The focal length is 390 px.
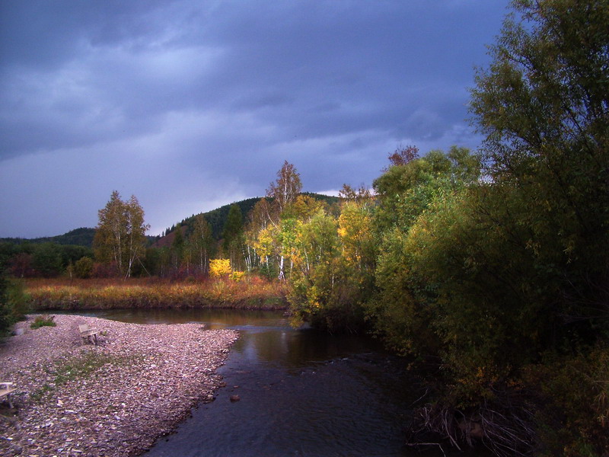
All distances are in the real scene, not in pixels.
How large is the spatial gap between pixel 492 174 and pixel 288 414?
11.0m

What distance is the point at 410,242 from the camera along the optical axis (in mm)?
16578

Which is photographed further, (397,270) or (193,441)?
(397,270)

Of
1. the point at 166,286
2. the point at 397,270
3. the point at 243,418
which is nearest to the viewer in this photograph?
the point at 243,418

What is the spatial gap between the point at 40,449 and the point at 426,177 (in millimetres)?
25430

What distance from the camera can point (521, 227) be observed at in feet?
32.5

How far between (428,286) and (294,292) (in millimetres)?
16384

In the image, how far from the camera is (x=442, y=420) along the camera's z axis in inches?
481

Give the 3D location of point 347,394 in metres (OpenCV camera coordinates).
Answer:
(1.82, 7.05, 16.70)

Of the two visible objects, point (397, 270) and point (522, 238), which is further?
point (397, 270)

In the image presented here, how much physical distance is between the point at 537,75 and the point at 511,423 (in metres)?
9.57

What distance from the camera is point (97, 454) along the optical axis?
1070 centimetres

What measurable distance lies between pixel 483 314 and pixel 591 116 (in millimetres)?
5990

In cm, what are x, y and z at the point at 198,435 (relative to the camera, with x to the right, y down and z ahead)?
(-346, 673, 1283)

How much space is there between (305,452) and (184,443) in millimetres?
3762

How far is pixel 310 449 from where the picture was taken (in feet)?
39.6

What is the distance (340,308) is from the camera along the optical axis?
29234 mm

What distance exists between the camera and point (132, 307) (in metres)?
51.4

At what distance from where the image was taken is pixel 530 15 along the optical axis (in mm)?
10250

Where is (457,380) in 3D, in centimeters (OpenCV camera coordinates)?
(468, 466, 1209)

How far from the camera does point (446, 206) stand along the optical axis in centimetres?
1518

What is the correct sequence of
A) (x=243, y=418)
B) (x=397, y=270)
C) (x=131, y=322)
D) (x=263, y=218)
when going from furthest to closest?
(x=263, y=218) > (x=131, y=322) > (x=397, y=270) > (x=243, y=418)

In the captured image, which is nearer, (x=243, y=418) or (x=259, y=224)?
(x=243, y=418)
